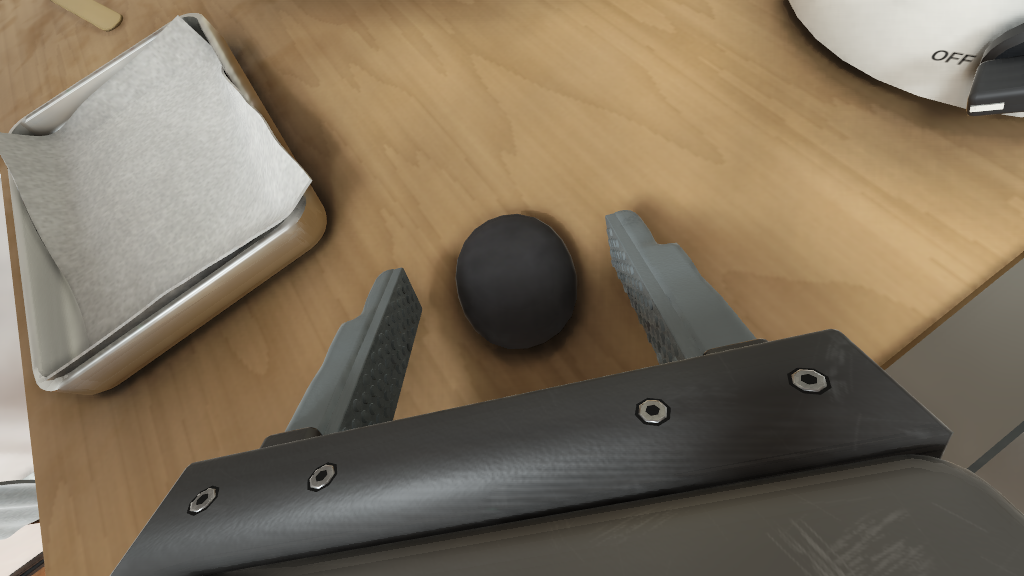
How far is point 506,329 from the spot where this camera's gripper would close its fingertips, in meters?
0.024

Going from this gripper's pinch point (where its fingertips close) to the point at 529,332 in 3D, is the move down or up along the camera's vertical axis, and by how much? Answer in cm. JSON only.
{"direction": "down", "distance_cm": 2.5}

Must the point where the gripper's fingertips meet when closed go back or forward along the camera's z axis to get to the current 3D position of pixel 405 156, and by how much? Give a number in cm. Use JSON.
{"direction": "forward", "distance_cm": 5.7}

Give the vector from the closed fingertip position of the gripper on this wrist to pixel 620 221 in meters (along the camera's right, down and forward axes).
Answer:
(0.037, -0.013, -0.018)

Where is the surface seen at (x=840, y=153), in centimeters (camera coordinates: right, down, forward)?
(13.1, -5.4, 16.5)

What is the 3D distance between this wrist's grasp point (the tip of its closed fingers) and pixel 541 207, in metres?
0.044

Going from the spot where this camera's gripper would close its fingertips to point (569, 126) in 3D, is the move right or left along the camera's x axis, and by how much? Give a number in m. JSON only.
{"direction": "right", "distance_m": 0.029}

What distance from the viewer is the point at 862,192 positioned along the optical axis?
0.158 m

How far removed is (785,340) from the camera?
0.203ft

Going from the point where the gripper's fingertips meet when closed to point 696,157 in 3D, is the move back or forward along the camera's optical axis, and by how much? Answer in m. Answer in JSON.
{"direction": "forward", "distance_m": 0.025}

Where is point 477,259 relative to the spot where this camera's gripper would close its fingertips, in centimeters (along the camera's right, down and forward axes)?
(-1.2, -0.3, 1.0)

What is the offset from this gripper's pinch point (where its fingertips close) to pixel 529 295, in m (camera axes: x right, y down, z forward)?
(0.008, 0.011, 0.000)

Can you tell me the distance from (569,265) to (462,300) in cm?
4.4

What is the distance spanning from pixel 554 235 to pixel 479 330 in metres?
0.047

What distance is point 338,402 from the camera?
0.320 ft

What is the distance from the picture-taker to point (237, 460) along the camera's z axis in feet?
0.234

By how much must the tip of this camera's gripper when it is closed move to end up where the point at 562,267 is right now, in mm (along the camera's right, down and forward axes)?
(21, 1, 4)

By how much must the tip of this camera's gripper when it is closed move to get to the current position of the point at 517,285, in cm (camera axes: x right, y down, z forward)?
(0.3, 0.8, 0.2)

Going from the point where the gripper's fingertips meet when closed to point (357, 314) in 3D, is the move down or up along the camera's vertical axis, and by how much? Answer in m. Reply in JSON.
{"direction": "down", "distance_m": 0.020}

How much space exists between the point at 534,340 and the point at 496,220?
0.053 meters
